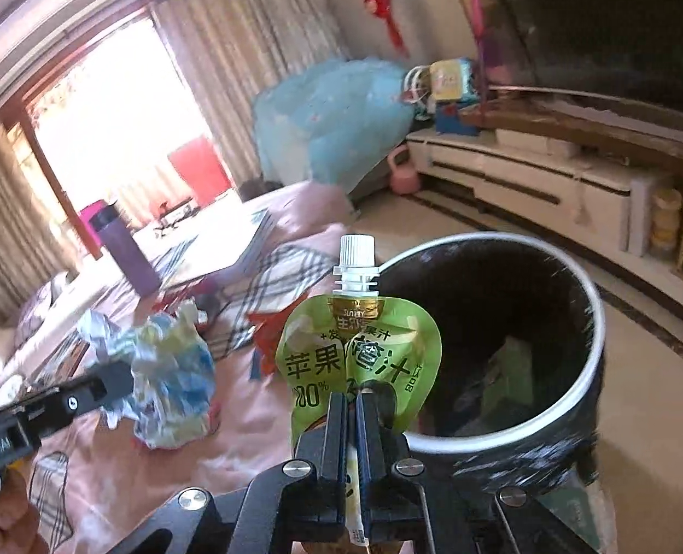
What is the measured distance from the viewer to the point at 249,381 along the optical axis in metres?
0.284

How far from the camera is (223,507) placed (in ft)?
0.202

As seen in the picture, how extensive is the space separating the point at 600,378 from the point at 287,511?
196mm

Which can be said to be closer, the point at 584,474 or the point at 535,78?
the point at 584,474

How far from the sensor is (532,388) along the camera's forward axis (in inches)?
10.23

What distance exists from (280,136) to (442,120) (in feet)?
3.187

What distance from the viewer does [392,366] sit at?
0.427 feet

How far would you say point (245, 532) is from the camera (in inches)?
1.94

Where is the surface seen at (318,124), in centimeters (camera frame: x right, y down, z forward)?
(-12.1, -80.7, 165.1)

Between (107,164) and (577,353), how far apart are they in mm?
3958

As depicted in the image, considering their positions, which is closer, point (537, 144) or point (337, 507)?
point (337, 507)

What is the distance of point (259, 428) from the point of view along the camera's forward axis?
0.235 metres

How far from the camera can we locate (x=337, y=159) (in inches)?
62.07

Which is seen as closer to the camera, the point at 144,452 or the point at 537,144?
the point at 144,452

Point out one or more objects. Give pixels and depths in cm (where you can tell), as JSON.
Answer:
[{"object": "green juice pouch", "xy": [359, 355], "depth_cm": 13.4}, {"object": "round bin", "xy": [586, 355], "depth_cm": 16.2}, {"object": "paper ball", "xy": [170, 377]}]

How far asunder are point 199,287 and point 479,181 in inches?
44.78

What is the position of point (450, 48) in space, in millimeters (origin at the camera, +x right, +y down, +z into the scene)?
(520, -1143, 1321)

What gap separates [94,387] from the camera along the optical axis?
0.124 metres
